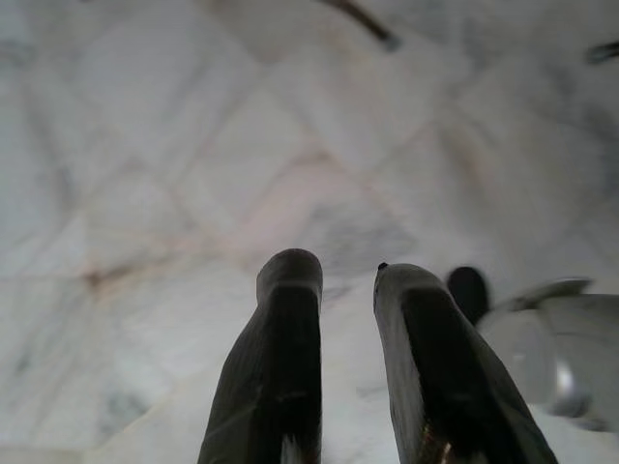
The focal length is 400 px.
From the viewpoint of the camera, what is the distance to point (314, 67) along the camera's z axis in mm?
707

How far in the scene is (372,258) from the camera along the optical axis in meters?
0.610

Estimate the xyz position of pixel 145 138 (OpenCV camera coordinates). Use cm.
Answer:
(-32.0, -18.0, 74.4)

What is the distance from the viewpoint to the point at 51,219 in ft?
2.488

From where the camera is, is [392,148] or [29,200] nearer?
[392,148]

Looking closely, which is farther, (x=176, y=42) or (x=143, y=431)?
(x=176, y=42)

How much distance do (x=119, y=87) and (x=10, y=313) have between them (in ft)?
1.594

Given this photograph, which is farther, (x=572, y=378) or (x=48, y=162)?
(x=48, y=162)

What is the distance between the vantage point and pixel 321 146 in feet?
2.138

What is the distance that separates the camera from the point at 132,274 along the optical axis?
69.8cm

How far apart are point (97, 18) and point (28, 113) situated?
235 millimetres

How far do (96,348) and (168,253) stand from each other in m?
0.214

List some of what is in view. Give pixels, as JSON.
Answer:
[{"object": "pale tiled floor", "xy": [193, 144]}]

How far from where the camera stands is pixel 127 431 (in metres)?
0.653

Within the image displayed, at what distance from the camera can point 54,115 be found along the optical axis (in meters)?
0.775

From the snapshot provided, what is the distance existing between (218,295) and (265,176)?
0.215 meters

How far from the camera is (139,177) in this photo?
732mm

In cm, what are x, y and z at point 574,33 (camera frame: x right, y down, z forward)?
(49.7, -38.1, 74.1)
